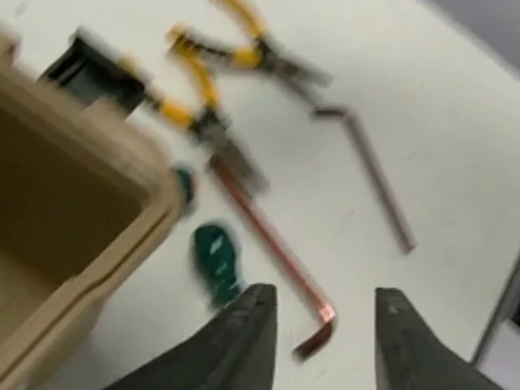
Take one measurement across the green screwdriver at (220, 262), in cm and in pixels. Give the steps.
Actual size ≈ 3.0 cm
Edges: (198, 270), (238, 257)
Size in pixels = √((238 - 198)² + (270 - 257)²) = 42 px
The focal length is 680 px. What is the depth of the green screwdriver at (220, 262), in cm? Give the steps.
Depth = focal length × actual size / size in pixels = 680 × 3.0 / 42 = 48.6 cm
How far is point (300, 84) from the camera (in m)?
0.657
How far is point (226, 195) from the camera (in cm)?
55.6
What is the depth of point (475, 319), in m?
0.601
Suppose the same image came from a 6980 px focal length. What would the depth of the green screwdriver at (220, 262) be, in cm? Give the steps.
Depth = focal length × actual size / size in pixels = 6980 × 3.0 / 42 = 498.6 cm
